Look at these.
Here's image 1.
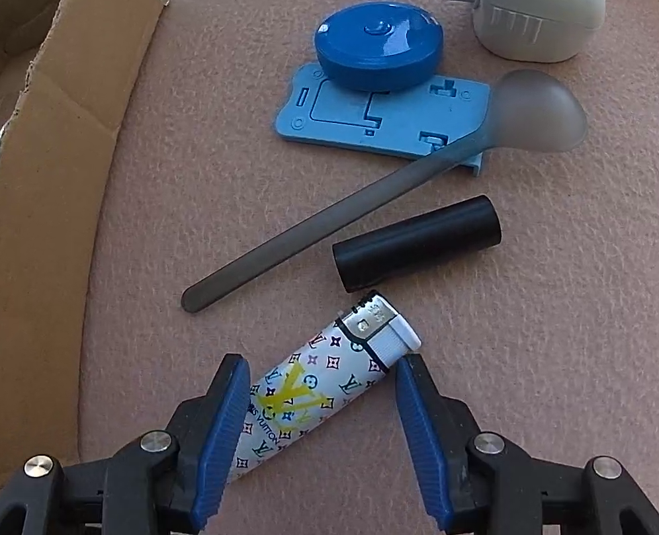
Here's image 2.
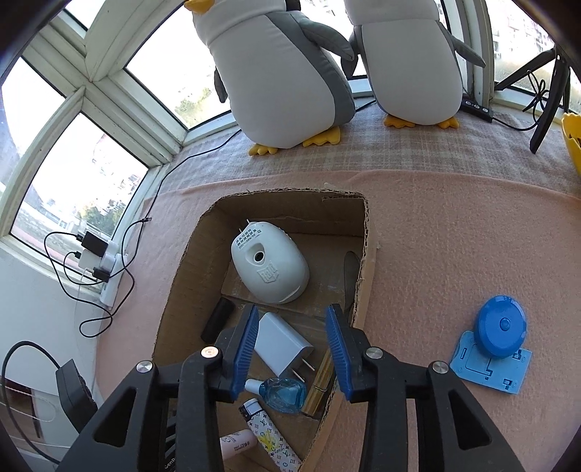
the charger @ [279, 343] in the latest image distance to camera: 166 mm
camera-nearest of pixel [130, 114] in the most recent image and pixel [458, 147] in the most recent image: pixel [458, 147] in the most recent image
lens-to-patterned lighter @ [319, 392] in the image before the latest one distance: 120 mm
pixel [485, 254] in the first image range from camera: 129 mm
